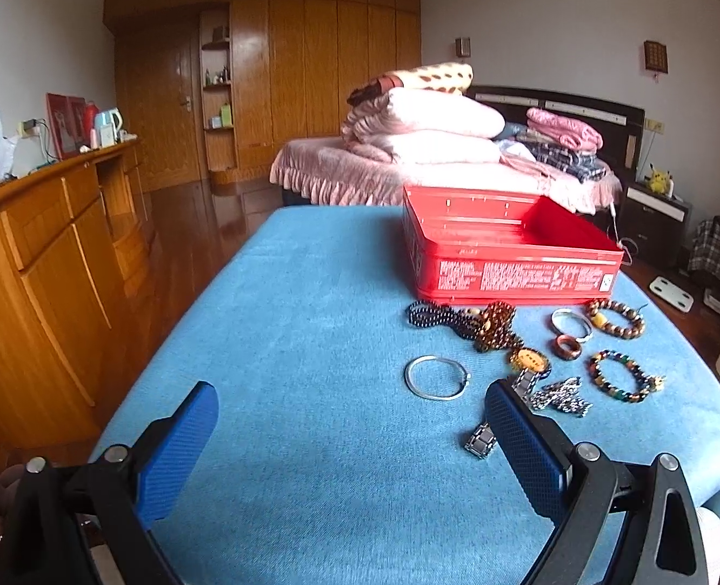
**Question:** Camera distance of the spot at pixel column 275, row 358?
**Answer:** Around 25.9 cm

**Question:** Camera distance of the spot at pixel column 461, row 531?
**Answer:** Around 13.8 cm

**Question:** Camera distance of the spot at pixel column 154, row 75?
**Answer:** Around 255.9 cm

**Question:** Camera distance of the spot at pixel column 316, row 392?
**Answer:** Around 22.9 cm

**Question:** Camera distance of the spot at pixel column 535, row 118?
**Answer:** Around 159.3 cm

**Question:** Camera distance of the spot at pixel column 347, row 485?
**Answer:** Around 16.7 cm

**Question:** depth from camera for the spot at pixel column 349, row 267
**Answer:** Around 39.6 cm

**Question:** Tell me the distance between the spot at pixel column 316, row 392 and the spot at pixel column 275, row 358.
**Answer:** Around 5.1 cm

